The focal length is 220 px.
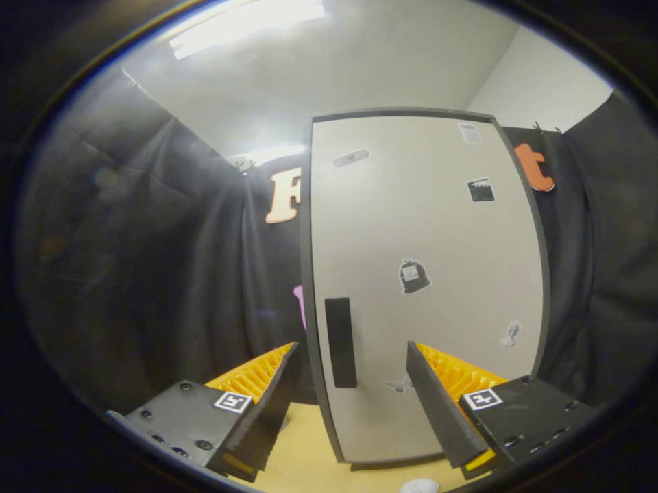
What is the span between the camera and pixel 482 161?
0.849 feet

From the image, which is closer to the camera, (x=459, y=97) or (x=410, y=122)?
(x=410, y=122)

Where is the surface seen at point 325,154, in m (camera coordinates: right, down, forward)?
(-0.010, -0.158, 0.312)

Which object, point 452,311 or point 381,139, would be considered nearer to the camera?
point 452,311

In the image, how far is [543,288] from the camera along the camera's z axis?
20.5 cm

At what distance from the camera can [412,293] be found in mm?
253

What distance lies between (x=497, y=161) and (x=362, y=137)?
0.219 m

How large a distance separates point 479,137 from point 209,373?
1.021m

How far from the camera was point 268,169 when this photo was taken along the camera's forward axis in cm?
98.3

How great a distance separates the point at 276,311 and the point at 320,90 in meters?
1.842

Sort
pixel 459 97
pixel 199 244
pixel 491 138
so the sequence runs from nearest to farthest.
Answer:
1. pixel 491 138
2. pixel 199 244
3. pixel 459 97

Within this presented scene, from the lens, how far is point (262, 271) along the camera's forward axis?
0.859 meters

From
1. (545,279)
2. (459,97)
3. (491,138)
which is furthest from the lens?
(459,97)

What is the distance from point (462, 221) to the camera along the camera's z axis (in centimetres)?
25.4

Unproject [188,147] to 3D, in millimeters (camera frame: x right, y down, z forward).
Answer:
(-586, -458, 694)

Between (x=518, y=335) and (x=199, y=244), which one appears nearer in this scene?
(x=518, y=335)

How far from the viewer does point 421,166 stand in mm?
277

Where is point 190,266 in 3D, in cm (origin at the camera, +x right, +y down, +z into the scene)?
(-48.9, 7.1, 68.1)

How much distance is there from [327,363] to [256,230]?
0.759 metres

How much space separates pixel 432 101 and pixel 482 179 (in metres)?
2.045

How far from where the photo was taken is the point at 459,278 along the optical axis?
24.4cm

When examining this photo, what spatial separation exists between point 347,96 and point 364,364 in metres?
2.063

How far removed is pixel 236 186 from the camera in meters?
0.966
